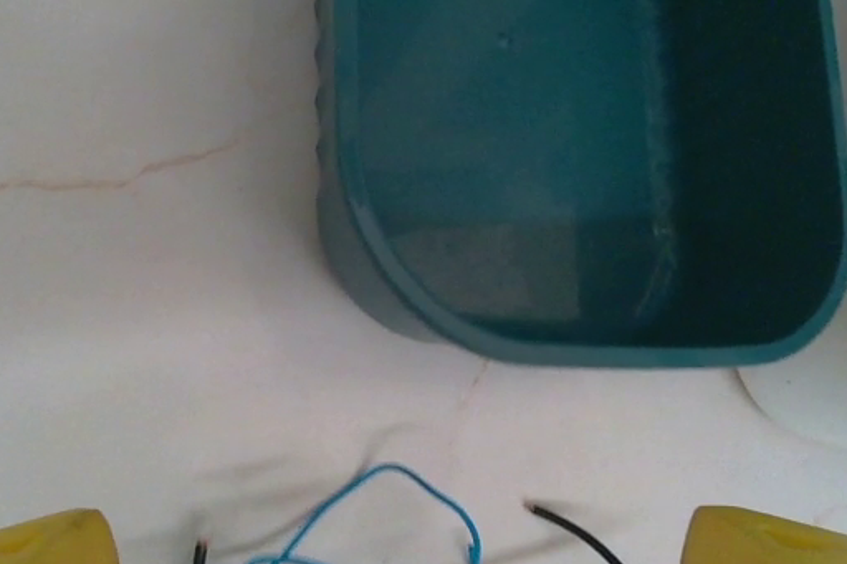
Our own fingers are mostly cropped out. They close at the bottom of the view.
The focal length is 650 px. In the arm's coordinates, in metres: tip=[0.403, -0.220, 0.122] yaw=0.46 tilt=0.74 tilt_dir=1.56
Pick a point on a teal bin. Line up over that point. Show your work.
Teal bin: at (583, 144)
Where the gripper would land: (263, 488)
Gap right in the picture: about 0.114 m
Gap up in the picture: about 0.119 m
Picture right, in the arm's axes = (cos(yaw), sin(yaw)) = (cos(0.46), sin(0.46)) = (0.896, 0.444)
Picture up, in the arm's axes = (-sin(yaw), cos(yaw)) = (-0.444, 0.896)
Move = gap right * picture right + gap up * picture up = 0.114 * (0.896, 0.444) + 0.119 * (-0.444, 0.896) = (0.049, 0.157) m
Goal = tip + move = (0.403, -0.220) + (0.049, 0.157) = (0.452, -0.063) m
Length of the move = sqrt(0.049^2 + 0.157^2) = 0.164 m
Lined up already (within 0.02 m)? 0.164 >= 0.02, so no
